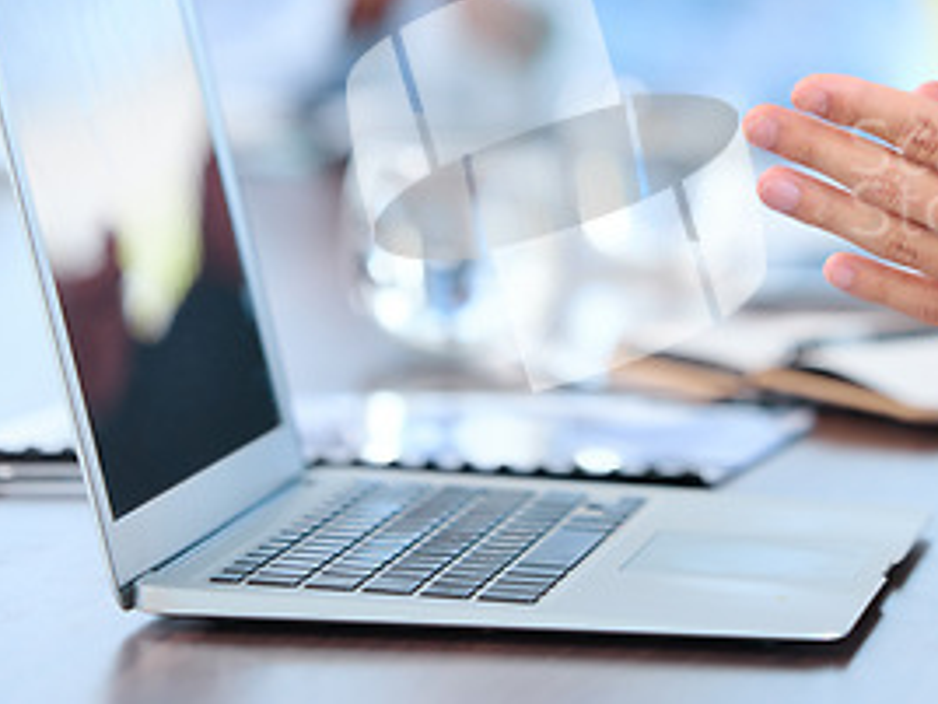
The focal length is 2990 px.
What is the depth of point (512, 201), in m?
0.916
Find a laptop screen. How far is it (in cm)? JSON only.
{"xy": [131, 208], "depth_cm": 83.2}
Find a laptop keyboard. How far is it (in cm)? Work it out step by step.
Position in the image: (435, 544)
Edges: (215, 576), (642, 502)
Size in the image = √((642 − 215)² + (576 − 502)²) = 433 px
Real size ≈ 12.2 cm
Distance = focal length × real size / size in the image = 2990 × 12.2 / 433 = 84.2 cm
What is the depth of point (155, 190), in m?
0.848
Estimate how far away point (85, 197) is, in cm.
81.1
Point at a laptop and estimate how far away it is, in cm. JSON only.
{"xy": [225, 380], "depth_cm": 86.4}
